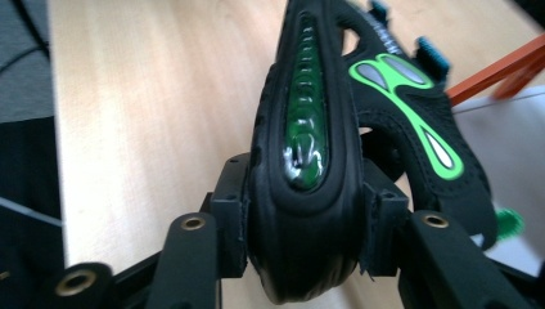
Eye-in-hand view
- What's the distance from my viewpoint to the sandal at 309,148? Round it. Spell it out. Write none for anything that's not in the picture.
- Eight centimetres
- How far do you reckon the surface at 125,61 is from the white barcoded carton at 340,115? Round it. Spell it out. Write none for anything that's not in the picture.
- none
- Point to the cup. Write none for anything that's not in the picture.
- none
